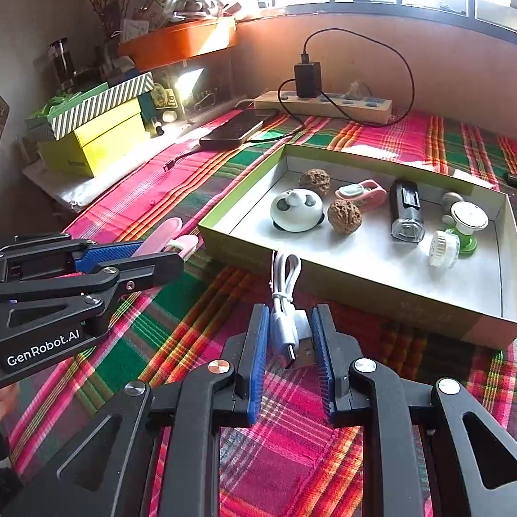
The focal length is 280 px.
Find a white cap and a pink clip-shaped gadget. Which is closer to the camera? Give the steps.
White cap: at (470, 219), depth ≈ 18.3 cm
Pink clip-shaped gadget: at (365, 194), depth ≈ 23.4 cm
Compare the depths: 18.3 < 23.4
Closer to the camera: white cap
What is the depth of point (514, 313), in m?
0.136
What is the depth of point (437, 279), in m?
0.186
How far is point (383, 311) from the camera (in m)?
0.164
